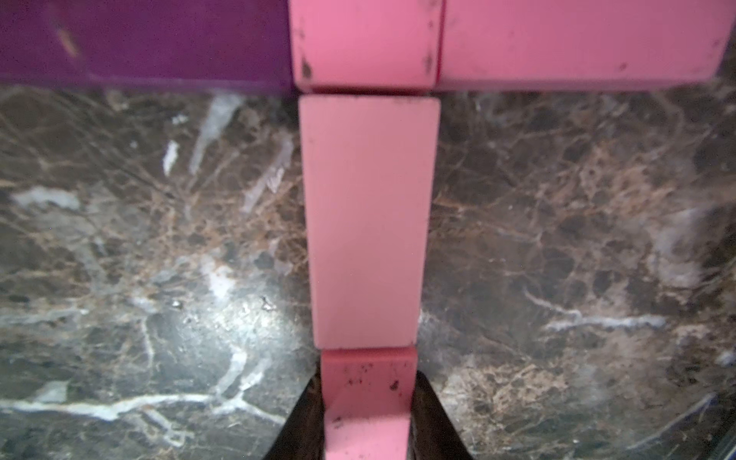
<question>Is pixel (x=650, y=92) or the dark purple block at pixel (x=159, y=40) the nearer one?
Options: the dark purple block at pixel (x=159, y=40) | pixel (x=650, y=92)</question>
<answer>the dark purple block at pixel (x=159, y=40)</answer>
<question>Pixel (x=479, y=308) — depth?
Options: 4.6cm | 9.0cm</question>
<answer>9.0cm</answer>
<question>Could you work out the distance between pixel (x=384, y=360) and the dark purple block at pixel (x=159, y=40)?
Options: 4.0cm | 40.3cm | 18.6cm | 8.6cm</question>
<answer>8.6cm</answer>
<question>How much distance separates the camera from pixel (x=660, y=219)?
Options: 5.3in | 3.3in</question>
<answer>3.3in</answer>
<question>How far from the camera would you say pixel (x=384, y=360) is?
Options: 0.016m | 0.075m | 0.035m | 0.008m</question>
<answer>0.075m</answer>
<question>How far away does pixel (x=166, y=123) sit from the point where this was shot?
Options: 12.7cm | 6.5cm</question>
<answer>6.5cm</answer>
